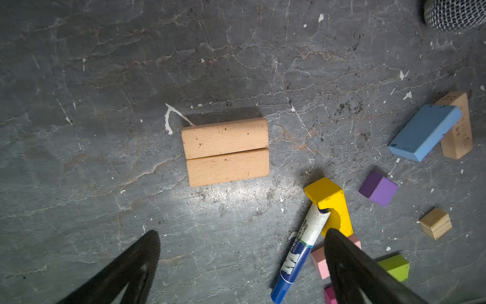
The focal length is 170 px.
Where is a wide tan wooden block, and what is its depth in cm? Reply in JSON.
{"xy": [243, 165], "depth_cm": 15.6}
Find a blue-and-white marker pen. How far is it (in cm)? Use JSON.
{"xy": [316, 217], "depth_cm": 18.5}
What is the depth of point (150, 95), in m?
0.142
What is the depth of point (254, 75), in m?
0.154
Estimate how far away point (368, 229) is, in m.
0.230
